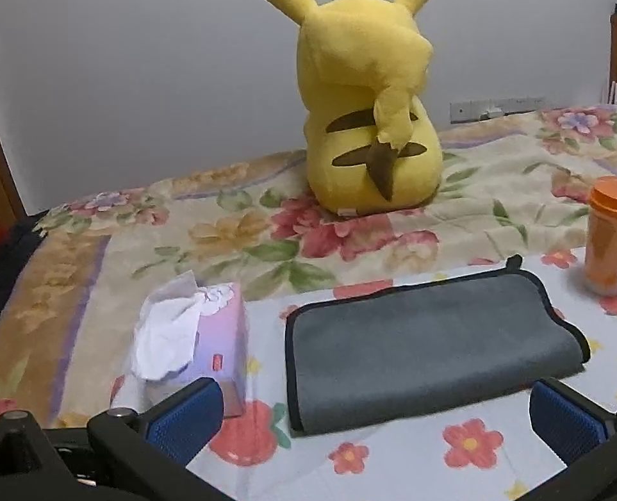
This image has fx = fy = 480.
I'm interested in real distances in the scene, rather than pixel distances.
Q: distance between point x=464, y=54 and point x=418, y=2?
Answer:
My estimate is 1.01 m.
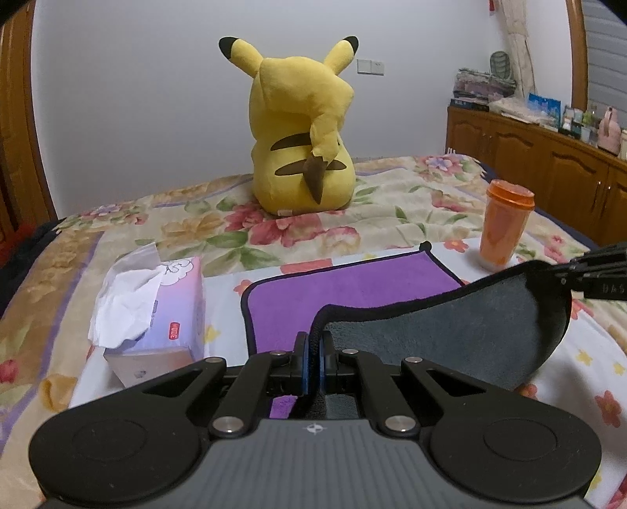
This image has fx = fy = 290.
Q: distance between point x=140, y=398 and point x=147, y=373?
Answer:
My estimate is 0.21 m.
